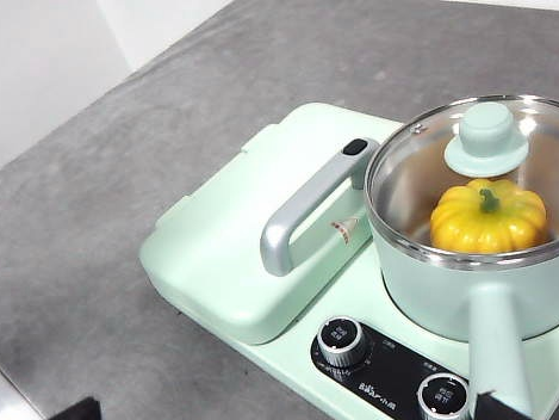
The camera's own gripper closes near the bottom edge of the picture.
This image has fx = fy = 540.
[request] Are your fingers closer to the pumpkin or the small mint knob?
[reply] small mint knob
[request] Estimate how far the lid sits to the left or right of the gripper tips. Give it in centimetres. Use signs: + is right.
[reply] 12.4
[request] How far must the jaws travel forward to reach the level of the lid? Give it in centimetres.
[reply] 22.5
